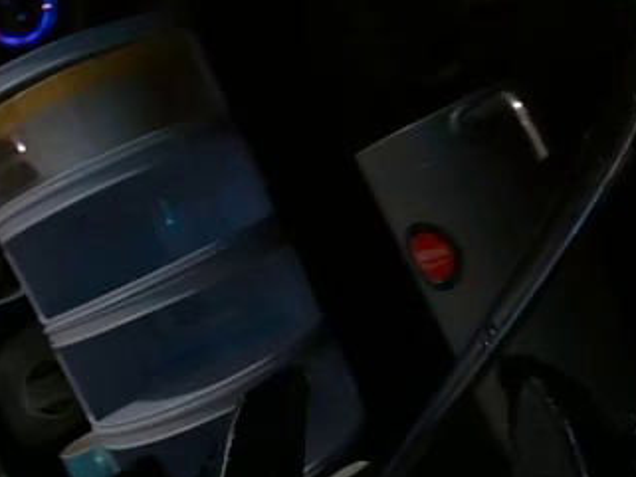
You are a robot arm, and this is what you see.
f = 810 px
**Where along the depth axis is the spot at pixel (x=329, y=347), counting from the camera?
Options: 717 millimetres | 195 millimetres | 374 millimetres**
717 millimetres

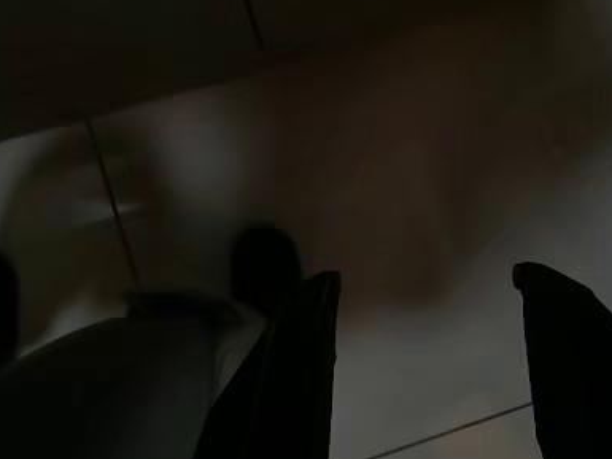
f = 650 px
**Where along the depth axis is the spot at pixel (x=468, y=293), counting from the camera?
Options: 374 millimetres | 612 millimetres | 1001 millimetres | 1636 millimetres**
612 millimetres

